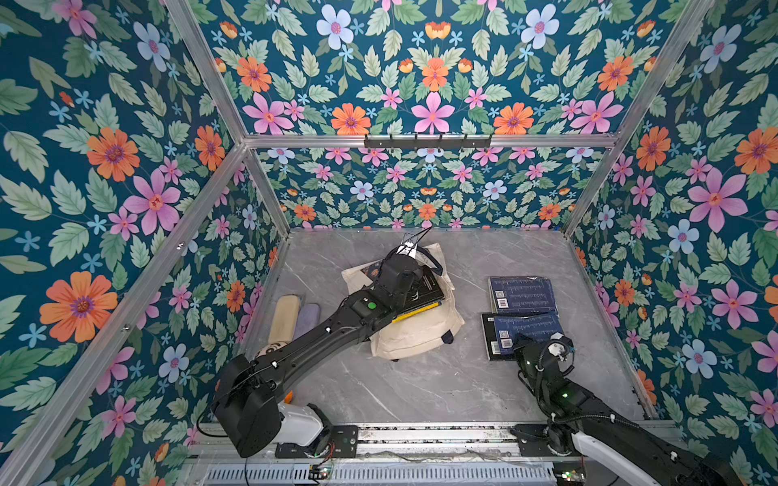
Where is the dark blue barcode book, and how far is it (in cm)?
(527, 294), 97.2 cm
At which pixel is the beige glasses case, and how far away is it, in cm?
(287, 311), 95.4 cm
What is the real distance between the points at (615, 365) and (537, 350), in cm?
39.9
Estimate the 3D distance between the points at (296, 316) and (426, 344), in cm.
42.1
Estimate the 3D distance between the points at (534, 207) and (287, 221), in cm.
101.2
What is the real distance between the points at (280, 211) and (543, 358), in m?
1.047
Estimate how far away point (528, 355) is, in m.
0.666
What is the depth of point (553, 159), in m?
1.022
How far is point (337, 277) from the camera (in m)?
1.079
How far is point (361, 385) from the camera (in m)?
0.844
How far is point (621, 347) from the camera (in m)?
0.967
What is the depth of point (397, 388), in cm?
84.1
